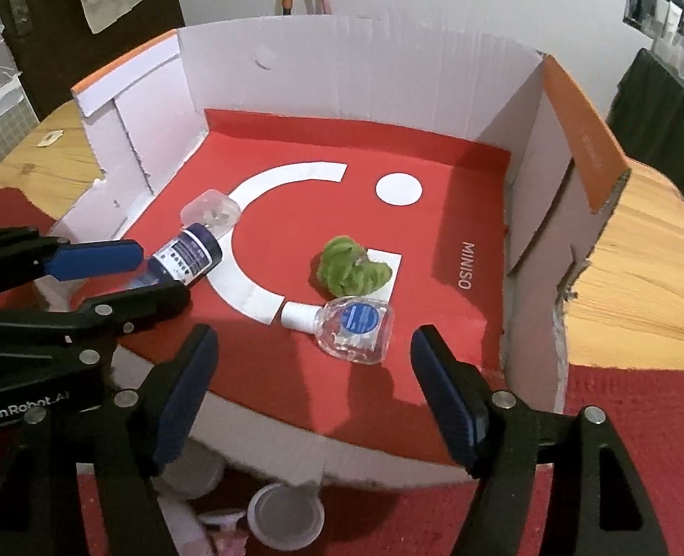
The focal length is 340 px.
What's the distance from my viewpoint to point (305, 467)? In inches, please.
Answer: It's roughly 3.9 in from the lens.
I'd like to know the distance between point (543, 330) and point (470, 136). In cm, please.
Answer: Around 14.8 cm, point to point.
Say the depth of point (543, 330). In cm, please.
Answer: 13.0 cm from the camera.
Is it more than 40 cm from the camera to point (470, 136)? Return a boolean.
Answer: false
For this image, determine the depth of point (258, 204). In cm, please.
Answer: Maybe 22.9 cm.
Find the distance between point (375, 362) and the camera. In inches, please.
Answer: Close to 6.1 in.
